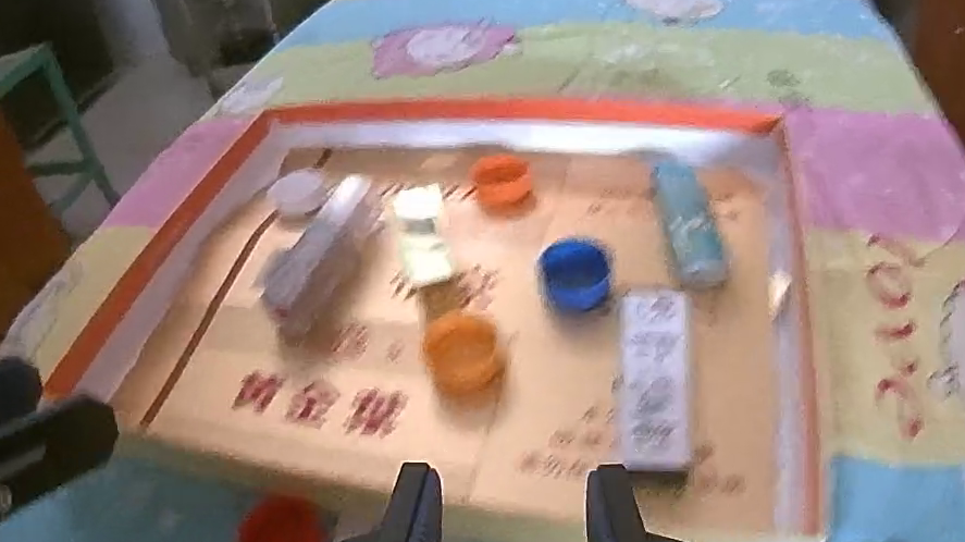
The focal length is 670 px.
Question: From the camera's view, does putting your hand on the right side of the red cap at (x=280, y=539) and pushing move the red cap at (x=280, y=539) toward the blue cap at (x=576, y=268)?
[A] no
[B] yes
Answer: [A] no

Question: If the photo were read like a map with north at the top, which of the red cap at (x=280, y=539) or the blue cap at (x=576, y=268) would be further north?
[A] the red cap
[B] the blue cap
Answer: [B] the blue cap

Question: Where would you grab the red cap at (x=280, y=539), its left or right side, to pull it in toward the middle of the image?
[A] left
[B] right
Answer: [B] right

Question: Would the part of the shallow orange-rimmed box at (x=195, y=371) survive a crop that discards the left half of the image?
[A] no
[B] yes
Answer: [A] no

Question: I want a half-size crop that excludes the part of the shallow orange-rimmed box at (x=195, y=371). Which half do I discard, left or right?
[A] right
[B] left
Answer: [B] left

